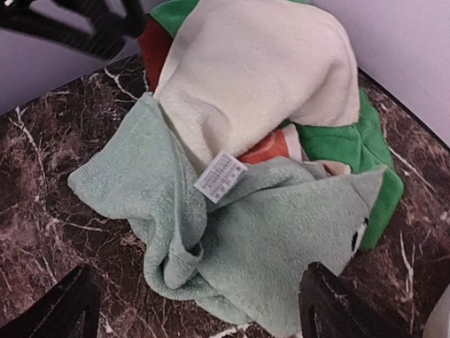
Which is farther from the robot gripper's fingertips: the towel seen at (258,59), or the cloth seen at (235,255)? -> towel
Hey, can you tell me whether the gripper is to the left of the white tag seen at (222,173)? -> Yes.
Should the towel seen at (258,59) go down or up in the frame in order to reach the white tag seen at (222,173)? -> down
